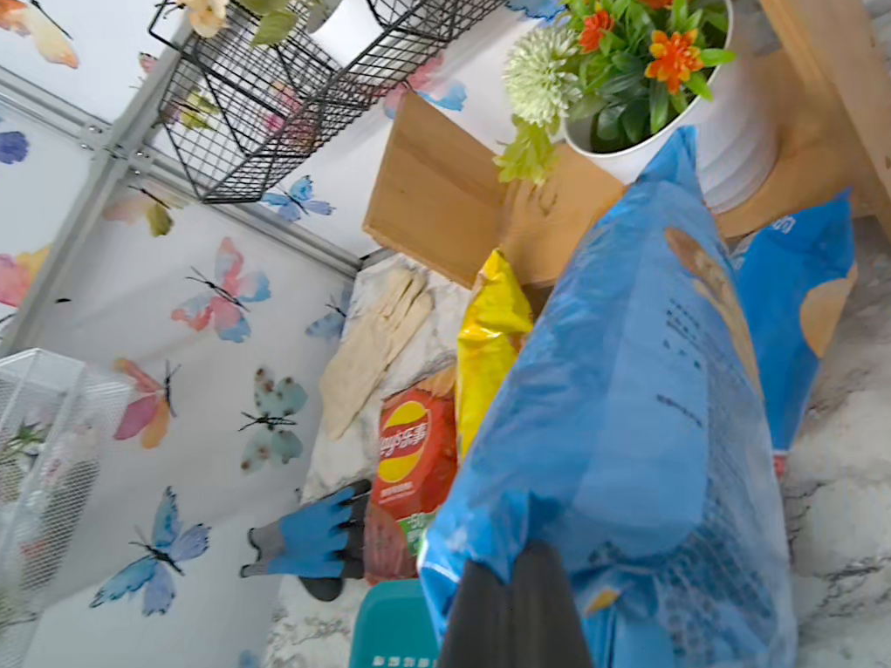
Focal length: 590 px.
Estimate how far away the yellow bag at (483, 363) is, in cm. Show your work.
Real size ≈ 13.8 cm
Edge pixels: (457, 442), (513, 276)
Size in pixels = √((513 - 457)² + (442 - 276)²) = 175 px
Distance = focal length · real size / size in pixels = 590 · 13.8 / 175 = 46.5 cm
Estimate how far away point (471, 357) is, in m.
0.495
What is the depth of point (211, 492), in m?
0.818
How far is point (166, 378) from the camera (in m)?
0.818
